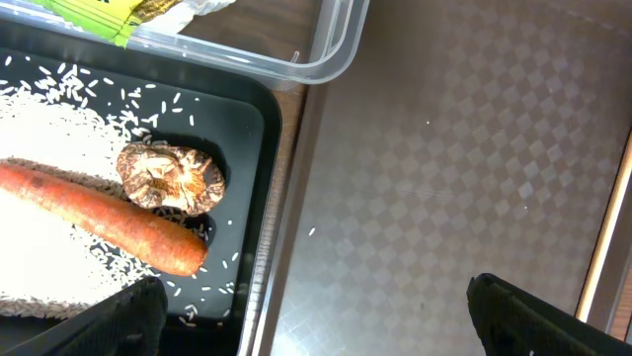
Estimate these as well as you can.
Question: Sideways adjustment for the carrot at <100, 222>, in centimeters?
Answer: Left by 13 cm.

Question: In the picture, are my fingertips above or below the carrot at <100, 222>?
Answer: Below.

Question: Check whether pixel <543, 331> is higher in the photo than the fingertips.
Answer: No.

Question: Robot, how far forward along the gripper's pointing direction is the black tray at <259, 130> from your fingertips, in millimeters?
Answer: ~145 mm.

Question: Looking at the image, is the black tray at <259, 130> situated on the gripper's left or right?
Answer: Left.

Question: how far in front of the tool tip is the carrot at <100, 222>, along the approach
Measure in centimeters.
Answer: ~9 cm.

